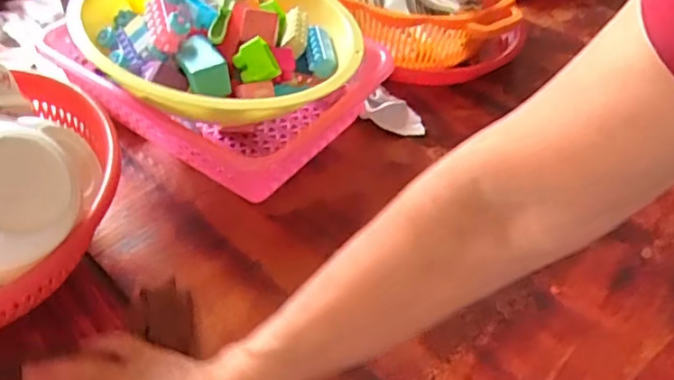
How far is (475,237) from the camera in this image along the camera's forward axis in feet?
0.977

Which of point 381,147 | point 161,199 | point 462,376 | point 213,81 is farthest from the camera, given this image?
point 381,147

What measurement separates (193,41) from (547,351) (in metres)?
0.363

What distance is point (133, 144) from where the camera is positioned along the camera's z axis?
0.566 m

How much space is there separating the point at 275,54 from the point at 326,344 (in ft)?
0.931

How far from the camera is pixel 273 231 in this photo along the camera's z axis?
0.500 metres

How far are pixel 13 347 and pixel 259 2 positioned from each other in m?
0.363

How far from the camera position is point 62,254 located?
358mm

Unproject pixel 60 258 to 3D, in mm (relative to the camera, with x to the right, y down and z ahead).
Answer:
(-177, 44, 358)

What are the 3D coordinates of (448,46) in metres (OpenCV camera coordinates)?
(0.118, -0.154, 0.661)

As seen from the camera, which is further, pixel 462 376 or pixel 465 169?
pixel 462 376

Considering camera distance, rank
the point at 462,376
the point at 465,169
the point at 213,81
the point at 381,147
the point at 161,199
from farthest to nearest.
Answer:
the point at 381,147 → the point at 161,199 → the point at 213,81 → the point at 462,376 → the point at 465,169

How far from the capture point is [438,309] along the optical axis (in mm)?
314

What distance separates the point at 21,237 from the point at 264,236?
0.214 m

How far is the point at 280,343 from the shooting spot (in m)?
0.325

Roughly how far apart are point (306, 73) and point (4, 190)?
313 millimetres

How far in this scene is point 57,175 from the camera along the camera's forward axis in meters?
0.343

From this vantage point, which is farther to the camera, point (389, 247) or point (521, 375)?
point (521, 375)

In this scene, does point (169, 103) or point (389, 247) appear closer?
point (389, 247)

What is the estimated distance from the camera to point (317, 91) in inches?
18.66

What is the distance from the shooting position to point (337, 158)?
1.883 ft

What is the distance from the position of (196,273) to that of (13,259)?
157 mm

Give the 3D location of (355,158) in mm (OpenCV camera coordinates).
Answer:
(17, -30, 578)
